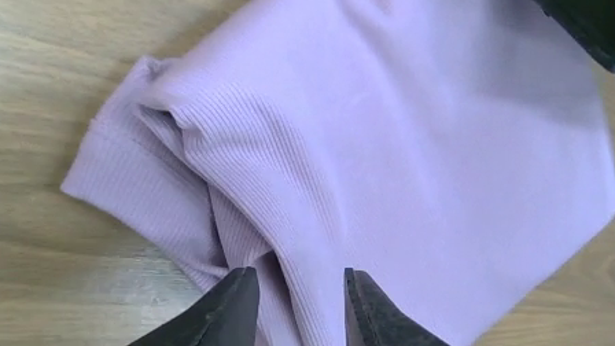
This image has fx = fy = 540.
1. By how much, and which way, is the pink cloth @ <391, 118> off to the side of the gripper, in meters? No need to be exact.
Probably 0.04 meters right.
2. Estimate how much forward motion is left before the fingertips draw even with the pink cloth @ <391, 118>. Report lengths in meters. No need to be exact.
0.09 meters ahead.
